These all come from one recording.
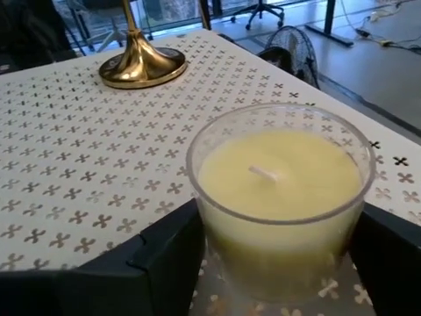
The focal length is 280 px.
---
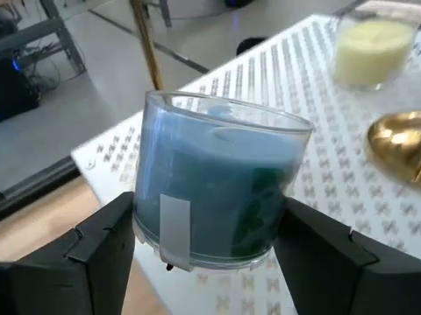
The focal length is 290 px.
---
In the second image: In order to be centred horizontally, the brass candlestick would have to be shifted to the left.
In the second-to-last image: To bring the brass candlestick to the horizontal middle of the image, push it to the right.
